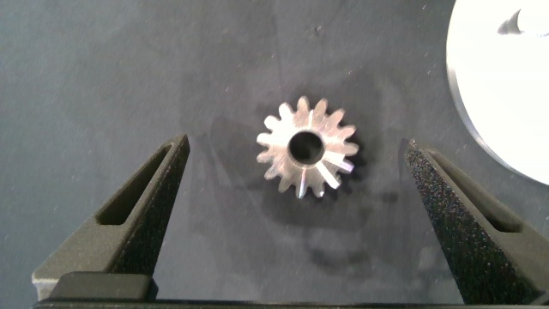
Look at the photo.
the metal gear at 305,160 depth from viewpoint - 12.9 centimeters
